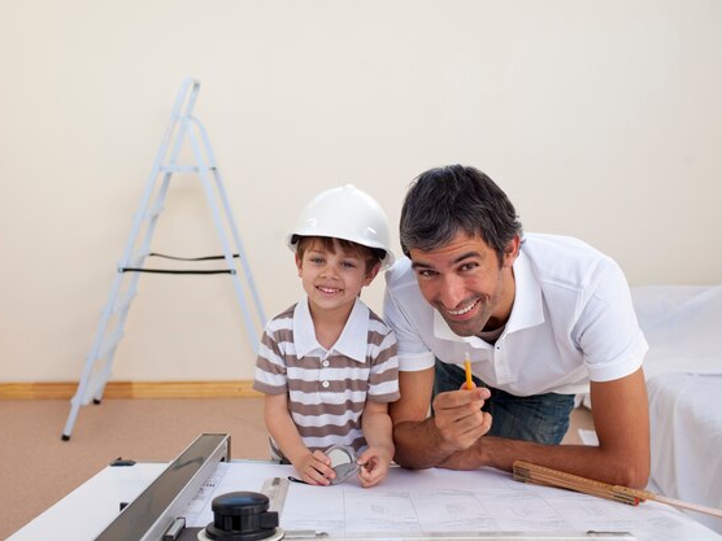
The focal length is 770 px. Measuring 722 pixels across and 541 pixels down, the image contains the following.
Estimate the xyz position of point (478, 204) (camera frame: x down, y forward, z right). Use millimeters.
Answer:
(-125, 1447, 221)

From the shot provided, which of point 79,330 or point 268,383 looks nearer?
point 268,383

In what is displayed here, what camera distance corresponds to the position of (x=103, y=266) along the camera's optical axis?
3916 mm

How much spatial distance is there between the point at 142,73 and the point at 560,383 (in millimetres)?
2798

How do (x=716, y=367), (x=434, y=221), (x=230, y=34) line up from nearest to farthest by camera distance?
1. (x=434, y=221)
2. (x=716, y=367)
3. (x=230, y=34)

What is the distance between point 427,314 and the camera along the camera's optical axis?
1.63 meters

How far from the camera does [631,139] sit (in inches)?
157

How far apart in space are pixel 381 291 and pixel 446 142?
838 mm

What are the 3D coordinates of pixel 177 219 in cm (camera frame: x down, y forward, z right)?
(-26, 389, -94)

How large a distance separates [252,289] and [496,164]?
4.61 ft

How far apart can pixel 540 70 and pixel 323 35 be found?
43.8 inches

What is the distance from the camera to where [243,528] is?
95cm

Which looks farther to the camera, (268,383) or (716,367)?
(716,367)

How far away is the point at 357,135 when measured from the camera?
12.8ft

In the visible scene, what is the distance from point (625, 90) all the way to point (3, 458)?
3.39 metres

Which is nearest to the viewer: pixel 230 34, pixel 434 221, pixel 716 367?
pixel 434 221

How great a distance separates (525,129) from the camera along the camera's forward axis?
395 cm

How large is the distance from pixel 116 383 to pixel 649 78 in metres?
3.17

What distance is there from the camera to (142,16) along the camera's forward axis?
3775mm

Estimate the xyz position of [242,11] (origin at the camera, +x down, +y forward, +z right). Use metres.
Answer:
(-1.29, 3.80, -0.59)

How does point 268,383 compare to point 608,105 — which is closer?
point 268,383

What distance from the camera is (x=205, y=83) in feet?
12.6

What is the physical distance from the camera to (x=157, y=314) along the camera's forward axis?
396 centimetres
